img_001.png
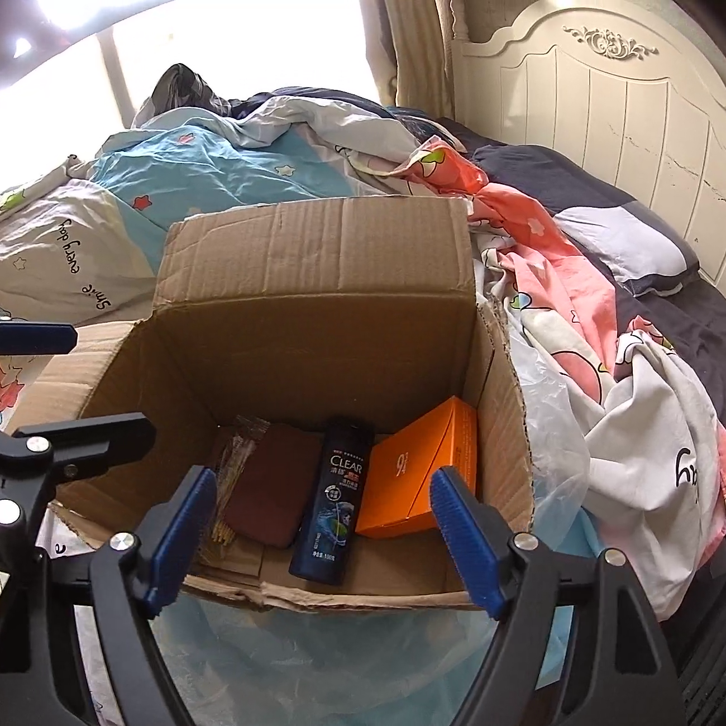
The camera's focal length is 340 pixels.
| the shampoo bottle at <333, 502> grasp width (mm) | 36 |
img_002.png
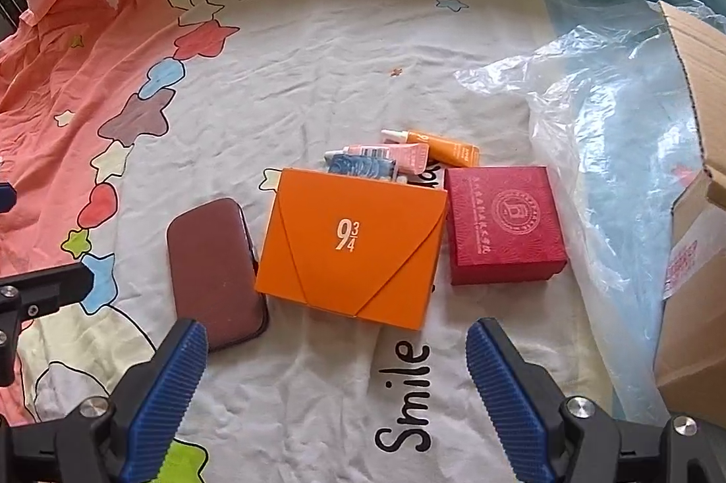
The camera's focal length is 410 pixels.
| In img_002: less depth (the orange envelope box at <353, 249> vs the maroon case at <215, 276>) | orange envelope box |
